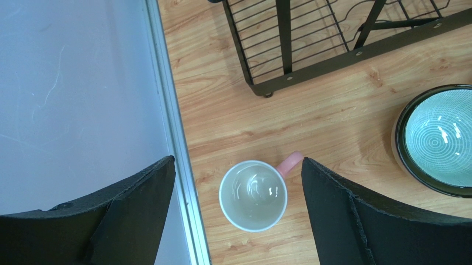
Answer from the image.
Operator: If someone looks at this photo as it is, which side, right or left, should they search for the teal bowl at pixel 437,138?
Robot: right
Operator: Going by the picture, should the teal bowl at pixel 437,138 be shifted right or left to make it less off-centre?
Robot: left
